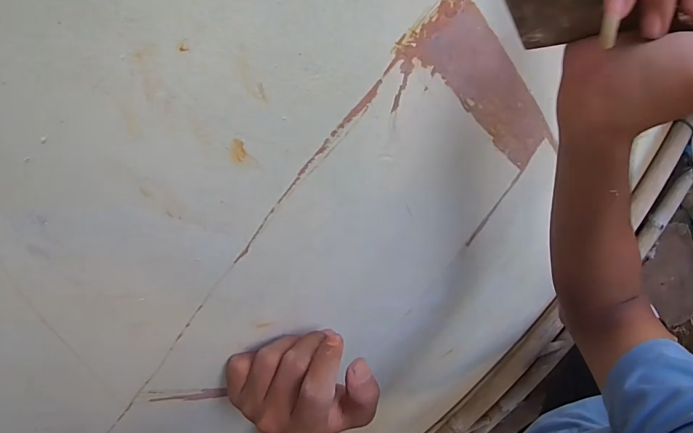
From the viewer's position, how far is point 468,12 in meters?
0.215

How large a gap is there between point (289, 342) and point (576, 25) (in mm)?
254

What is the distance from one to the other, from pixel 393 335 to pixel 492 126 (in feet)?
0.787

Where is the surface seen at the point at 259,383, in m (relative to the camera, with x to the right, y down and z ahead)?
(-0.055, 0.110, 0.273)

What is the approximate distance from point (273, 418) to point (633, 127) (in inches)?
10.52

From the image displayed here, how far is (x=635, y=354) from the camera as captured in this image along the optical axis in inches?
10.67

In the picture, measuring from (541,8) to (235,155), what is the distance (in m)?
0.161

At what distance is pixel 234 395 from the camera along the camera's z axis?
284mm

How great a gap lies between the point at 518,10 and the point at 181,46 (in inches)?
6.33

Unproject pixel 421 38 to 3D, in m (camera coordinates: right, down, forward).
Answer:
(0.037, -0.087, 0.206)

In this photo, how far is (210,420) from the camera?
13.58 inches

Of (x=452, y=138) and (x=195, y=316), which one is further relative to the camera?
(x=452, y=138)

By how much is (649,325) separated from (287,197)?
1.014 feet

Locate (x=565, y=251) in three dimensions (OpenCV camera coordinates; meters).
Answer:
(0.167, 0.033, 0.315)

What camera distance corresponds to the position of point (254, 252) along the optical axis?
0.754 ft

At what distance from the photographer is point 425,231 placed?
34.6 centimetres

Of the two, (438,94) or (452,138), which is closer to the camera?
(438,94)

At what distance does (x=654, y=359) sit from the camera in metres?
0.254

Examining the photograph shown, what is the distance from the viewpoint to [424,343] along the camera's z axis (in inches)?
21.61

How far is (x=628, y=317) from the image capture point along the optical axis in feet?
1.028
